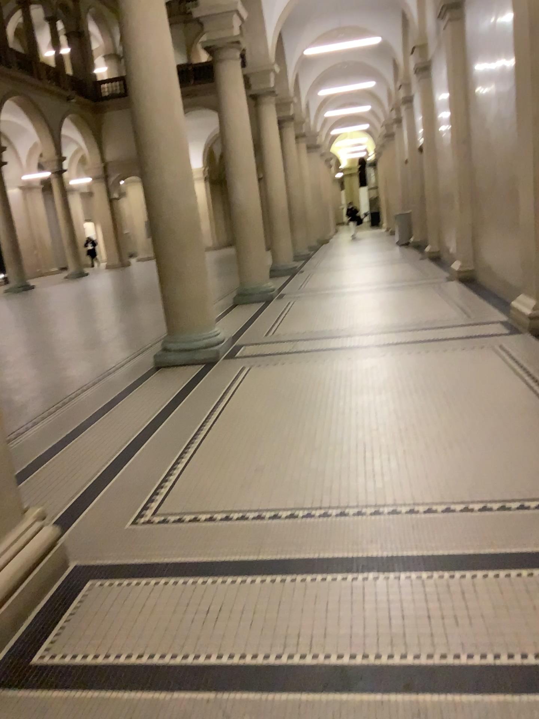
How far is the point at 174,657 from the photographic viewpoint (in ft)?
6.49

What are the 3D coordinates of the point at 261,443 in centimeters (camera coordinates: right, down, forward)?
(-5, 59, 384)

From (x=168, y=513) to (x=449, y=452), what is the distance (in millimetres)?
1595

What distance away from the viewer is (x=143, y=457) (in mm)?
3861

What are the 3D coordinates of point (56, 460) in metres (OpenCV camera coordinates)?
(-1.40, 0.72, 3.94)

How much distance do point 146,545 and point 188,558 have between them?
0.88 feet

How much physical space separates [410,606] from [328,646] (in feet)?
1.14

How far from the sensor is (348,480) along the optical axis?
3.16m

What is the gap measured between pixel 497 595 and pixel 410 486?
96 cm

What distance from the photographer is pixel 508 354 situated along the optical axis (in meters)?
4.77

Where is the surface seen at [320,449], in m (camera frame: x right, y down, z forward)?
(0.31, 0.59, 3.62)

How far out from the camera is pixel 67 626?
2.23m

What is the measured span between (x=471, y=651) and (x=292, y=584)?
707 millimetres

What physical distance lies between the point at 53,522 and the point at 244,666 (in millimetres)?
1550

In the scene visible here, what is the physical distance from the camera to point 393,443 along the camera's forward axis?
11.7 feet

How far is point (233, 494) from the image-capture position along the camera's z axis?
3156 mm

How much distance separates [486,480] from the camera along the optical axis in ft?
9.88

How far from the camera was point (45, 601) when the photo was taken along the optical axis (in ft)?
7.83
